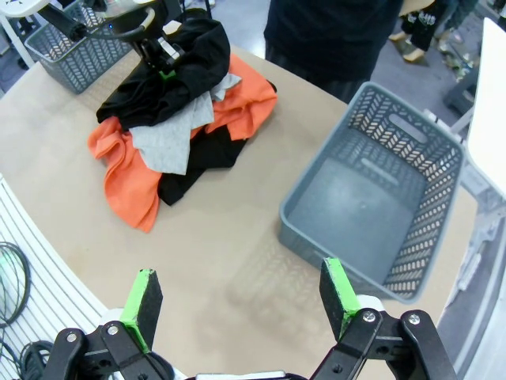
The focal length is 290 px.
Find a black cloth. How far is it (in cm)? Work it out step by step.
Pixel: (213, 150)
Endpoints: (163, 201), (229, 135)
Apparent size = √((229 - 163)² + (201 - 135)²) = 93 px
Actual size ≈ 16.0 cm
Distance from the camera = focal length × actual size / apparent size = 290 × 16.0 / 93 = 49.9 cm
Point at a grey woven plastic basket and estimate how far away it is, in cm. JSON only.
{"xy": [76, 63], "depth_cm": 50.0}
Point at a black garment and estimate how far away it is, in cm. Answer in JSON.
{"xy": [146, 99], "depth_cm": 39.6}
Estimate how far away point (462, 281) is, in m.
1.26
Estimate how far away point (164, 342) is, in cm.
39.7
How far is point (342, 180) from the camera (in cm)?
50.6
